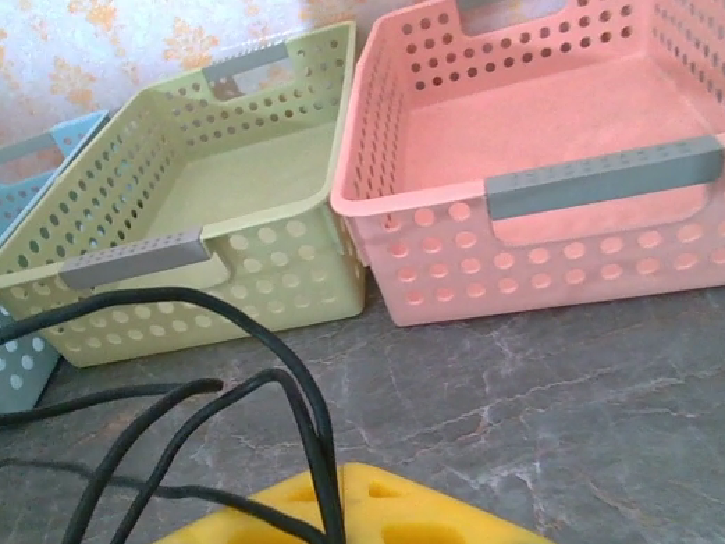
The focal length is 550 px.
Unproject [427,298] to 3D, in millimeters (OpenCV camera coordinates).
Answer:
(31, 13, 264)

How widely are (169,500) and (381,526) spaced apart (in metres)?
0.207

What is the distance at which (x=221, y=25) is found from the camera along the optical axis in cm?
48.6

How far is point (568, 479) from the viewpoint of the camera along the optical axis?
201 millimetres

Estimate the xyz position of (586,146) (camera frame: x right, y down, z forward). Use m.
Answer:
(0.145, -0.081, 0.359)

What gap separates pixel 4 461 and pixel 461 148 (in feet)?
1.162

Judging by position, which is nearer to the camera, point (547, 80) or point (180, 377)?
point (180, 377)

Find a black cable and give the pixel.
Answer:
(157,295)

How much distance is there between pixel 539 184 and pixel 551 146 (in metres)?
0.187

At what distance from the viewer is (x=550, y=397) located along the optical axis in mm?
229

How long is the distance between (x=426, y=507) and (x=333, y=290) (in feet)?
0.699

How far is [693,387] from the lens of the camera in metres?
0.215

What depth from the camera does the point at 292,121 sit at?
1.665 ft

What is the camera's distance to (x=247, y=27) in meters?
0.483

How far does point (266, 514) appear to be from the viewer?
72mm

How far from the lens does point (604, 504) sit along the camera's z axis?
190mm

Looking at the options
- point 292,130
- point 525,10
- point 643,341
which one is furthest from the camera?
point 292,130

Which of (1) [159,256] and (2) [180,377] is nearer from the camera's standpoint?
(1) [159,256]
